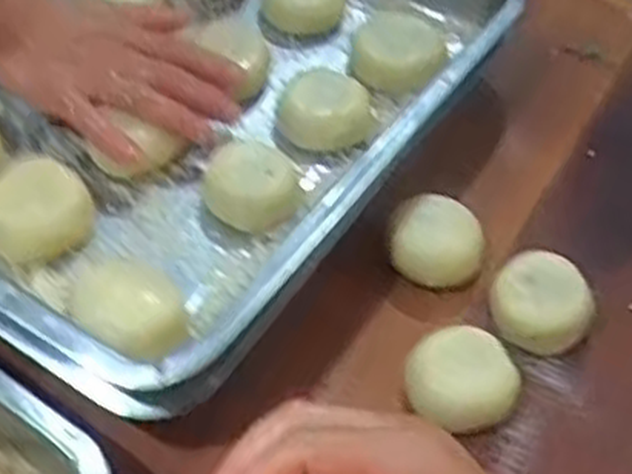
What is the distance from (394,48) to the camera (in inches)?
22.70

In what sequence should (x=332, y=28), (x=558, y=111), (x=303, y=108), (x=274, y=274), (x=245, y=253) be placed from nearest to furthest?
(x=274, y=274)
(x=245, y=253)
(x=303, y=108)
(x=332, y=28)
(x=558, y=111)

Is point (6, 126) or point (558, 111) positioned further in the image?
point (558, 111)

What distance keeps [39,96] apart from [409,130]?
0.707ft

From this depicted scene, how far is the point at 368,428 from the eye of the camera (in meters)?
0.315

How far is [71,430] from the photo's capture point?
39.1 cm

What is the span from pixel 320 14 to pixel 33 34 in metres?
0.204

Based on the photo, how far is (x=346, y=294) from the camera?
0.518 metres

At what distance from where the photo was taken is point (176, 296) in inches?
17.45

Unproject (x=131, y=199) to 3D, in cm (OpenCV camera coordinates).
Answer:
(-10.5, -2.2, 50.8)

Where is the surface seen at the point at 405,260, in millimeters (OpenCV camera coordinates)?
(51, 14, 513)

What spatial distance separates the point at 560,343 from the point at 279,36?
276mm

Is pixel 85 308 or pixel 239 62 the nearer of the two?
pixel 85 308

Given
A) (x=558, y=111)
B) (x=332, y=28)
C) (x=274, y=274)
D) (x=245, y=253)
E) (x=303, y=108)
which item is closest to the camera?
(x=274, y=274)

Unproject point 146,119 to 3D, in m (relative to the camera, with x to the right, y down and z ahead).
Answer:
(-0.098, -0.068, 0.516)

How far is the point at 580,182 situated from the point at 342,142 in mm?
216

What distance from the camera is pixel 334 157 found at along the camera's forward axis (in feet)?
1.767

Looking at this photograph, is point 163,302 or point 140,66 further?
point 140,66

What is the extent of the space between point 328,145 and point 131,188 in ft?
0.401

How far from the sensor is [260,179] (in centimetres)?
50.2

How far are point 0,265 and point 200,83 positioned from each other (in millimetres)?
155

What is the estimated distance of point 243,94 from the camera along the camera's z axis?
549 mm

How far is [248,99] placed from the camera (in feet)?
1.841
